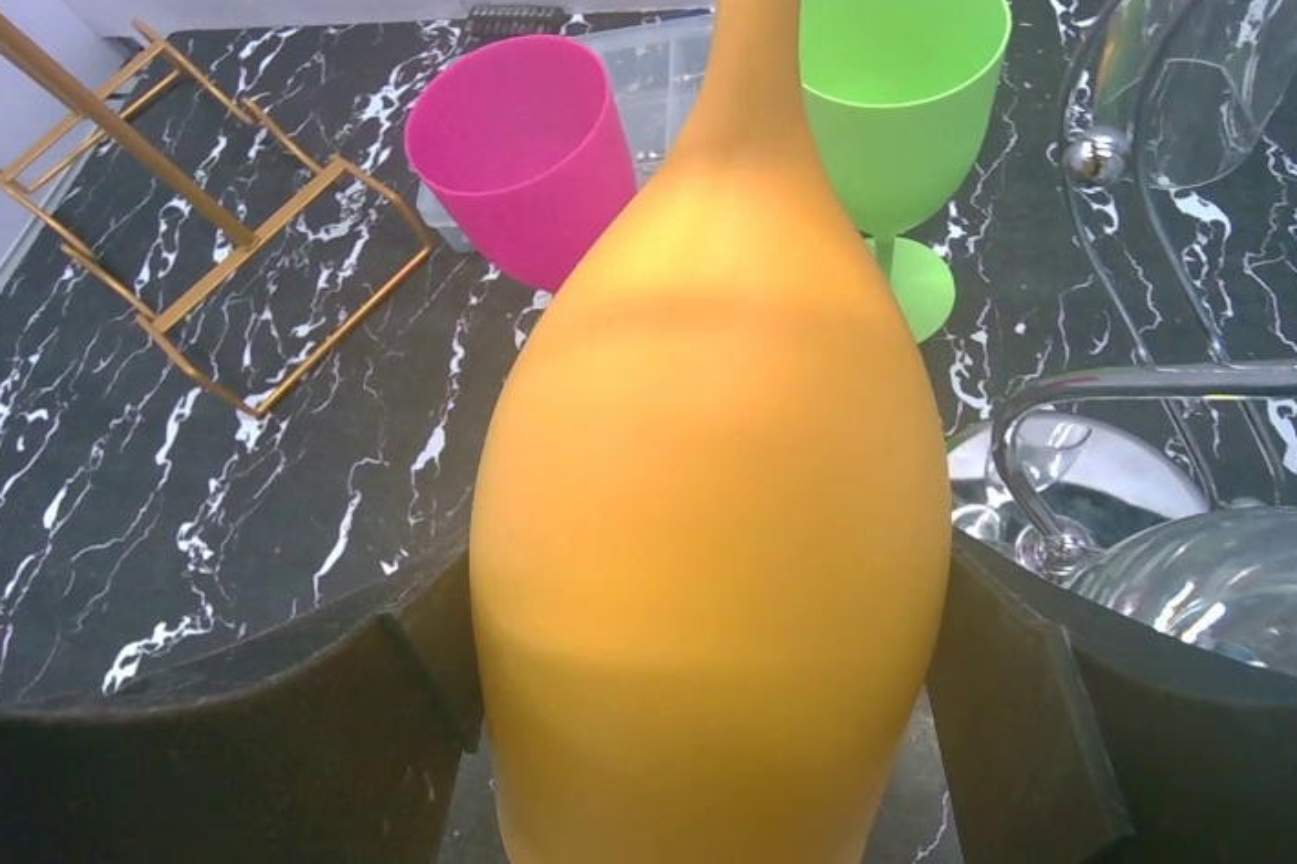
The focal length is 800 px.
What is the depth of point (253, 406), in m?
0.476
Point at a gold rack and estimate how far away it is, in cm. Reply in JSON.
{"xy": [11, 46], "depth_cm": 34.6}
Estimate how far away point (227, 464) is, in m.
0.461
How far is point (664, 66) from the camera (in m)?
0.487
